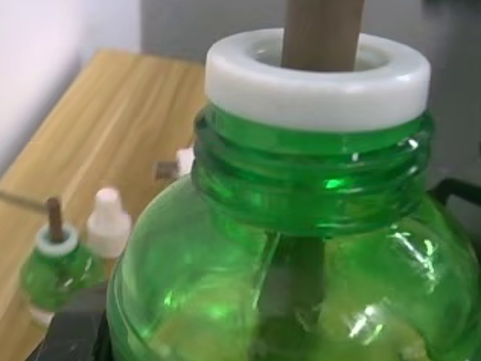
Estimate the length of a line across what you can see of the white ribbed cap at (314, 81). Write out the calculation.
True size ≈ 2.3 cm
Edges: (205, 74), (428, 89)
Size in pixels = √((428 − 205)² + (89 − 74)²) = 224 px
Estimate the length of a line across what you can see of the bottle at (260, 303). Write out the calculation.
True size ≈ 4.4 cm
Edges: (111, 326), (478, 271)
Size in pixels = √((478 − 111)² + (326 − 271)²) = 371 px
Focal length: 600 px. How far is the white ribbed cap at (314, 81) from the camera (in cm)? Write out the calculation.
Distance from the camera = focal length × true size ÷ size in pixels = 600 × 2.3 ÷ 224 = 6.2 cm
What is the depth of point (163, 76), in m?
0.544
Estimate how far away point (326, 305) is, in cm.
6.2
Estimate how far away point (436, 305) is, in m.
0.066
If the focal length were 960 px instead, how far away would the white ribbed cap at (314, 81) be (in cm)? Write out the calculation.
Distance from the camera = focal length × true size ÷ size in pixels = 960 × 2.3 ÷ 224 = 9.9 cm
